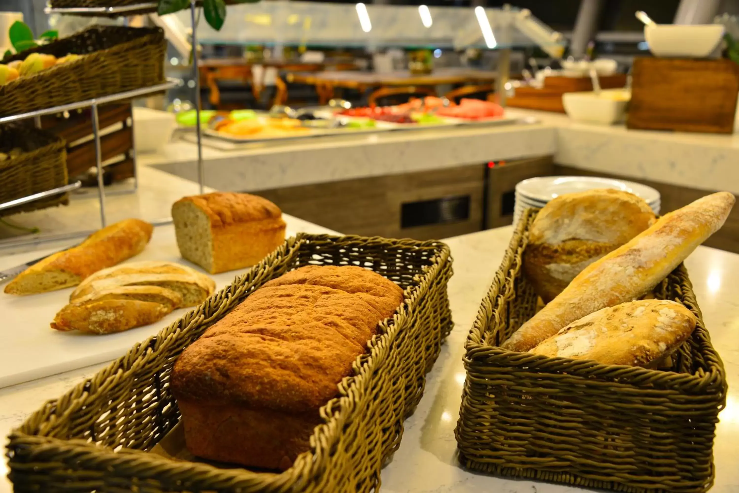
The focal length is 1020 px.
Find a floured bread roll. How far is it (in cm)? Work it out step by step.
Position in the image: (624, 333)
Edge pixels: (530, 351), (696, 320)
Apparent size = sqrt((696 - 530)^2 + (351 - 320)^2) = 169 px
Physical size: about 16.9 cm
Depth = focal length * physical size / apparent size = 1020 * 16.9 / 169 = 102.0 cm
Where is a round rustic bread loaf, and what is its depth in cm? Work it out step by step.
Position in the image: (579, 235)
Edge pixels: (525, 272), (637, 196)
Apparent size = sqrt((637 - 525)^2 + (272 - 196)^2) = 135 px
Physical size: about 17.5 cm
Depth = focal length * physical size / apparent size = 1020 * 17.5 / 135 = 132.2 cm
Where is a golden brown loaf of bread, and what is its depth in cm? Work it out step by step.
Position in the image: (277, 364)
Edge pixels: (188, 448), (375, 273)
Apparent size = sqrt((375 - 188)^2 + (448 - 273)^2) = 256 px
Physical size: about 24.3 cm
Depth = focal length * physical size / apparent size = 1020 * 24.3 / 256 = 96.8 cm
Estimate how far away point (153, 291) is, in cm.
133.5
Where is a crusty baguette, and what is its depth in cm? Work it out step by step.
Position in the image: (627, 269)
Edge pixels: (508, 349), (734, 198)
Apparent size = sqrt((734 - 508)^2 + (349 - 198)^2) = 272 px
Physical size: about 31.2 cm
Depth = focal length * physical size / apparent size = 1020 * 31.2 / 272 = 117.0 cm
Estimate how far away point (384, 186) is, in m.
2.81
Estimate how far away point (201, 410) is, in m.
0.97
